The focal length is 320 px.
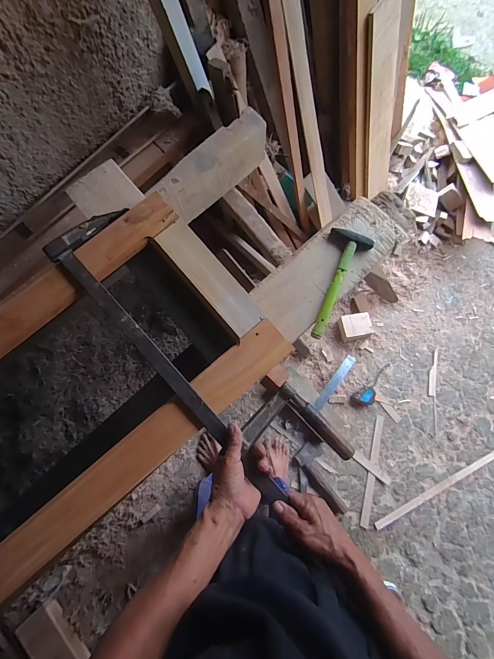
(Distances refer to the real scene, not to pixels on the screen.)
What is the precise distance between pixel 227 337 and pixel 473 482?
1.238 meters

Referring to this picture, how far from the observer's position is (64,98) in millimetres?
709

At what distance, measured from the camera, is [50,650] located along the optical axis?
1073mm

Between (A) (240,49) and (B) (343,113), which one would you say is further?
(B) (343,113)

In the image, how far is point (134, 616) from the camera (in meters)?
0.356

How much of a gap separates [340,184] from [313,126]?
23.21 inches

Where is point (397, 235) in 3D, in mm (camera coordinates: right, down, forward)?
(321, -199, 672)

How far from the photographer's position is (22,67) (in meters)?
0.611

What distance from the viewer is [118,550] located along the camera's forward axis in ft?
3.807

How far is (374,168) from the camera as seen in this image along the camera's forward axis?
1201 millimetres

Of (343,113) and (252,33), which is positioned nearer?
(252,33)

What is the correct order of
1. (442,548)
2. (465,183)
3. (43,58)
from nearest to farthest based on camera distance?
(43,58) → (442,548) → (465,183)

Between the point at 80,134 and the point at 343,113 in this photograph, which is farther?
the point at 343,113

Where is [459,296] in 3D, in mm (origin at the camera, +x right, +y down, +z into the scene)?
(903, -142, 1346)

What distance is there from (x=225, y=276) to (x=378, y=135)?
91.5 cm

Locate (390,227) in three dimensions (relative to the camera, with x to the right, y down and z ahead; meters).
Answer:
(0.309, -0.219, 0.678)

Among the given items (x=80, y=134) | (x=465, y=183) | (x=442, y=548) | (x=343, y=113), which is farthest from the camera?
(x=465, y=183)

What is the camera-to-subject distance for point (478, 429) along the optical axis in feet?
4.083

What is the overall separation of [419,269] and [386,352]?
390 mm

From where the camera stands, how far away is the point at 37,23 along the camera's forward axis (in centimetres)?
58.5

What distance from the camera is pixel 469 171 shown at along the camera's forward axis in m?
1.302

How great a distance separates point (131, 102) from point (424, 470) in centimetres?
155.9

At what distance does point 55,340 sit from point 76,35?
2.585ft
